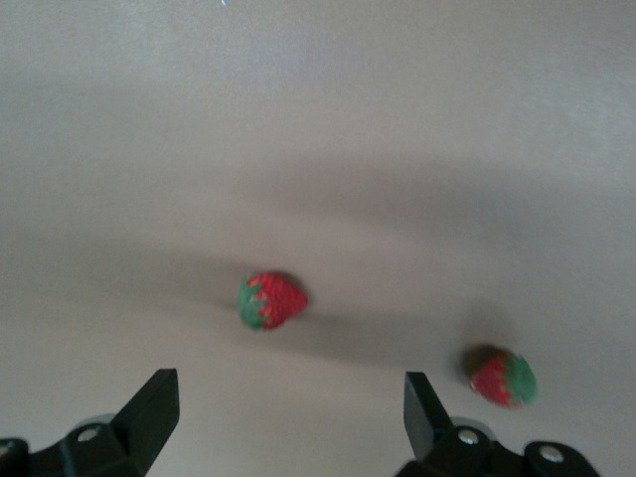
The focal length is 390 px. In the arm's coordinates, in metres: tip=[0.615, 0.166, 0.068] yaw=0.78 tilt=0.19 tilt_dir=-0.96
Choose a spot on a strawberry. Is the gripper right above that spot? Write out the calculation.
Strawberry: at (270, 300)
Where the gripper would land: (304, 312)
Error right in the picture: about -0.016 m
Error up in the picture: about 0.015 m
Picture right, in the arm's axes = (cos(yaw), sin(yaw)) = (cos(0.78), sin(0.78)) = (0.711, 0.703)
Picture up, in the arm's axes = (-sin(yaw), cos(yaw)) = (-0.703, 0.711)
Move = error right * picture right + error up * picture up = -0.016 * (0.711, 0.703) + 0.015 * (-0.703, 0.711) = (-0.022, -0.001) m
Goal = tip + move = (0.615, 0.166) + (-0.022, -0.001) = (0.593, 0.165) m
Distance to move = sqrt((-0.022)^2 + (-0.001)^2) = 0.022 m
Lined up (within 0.02 m)? 0.022 >= 0.02, so no
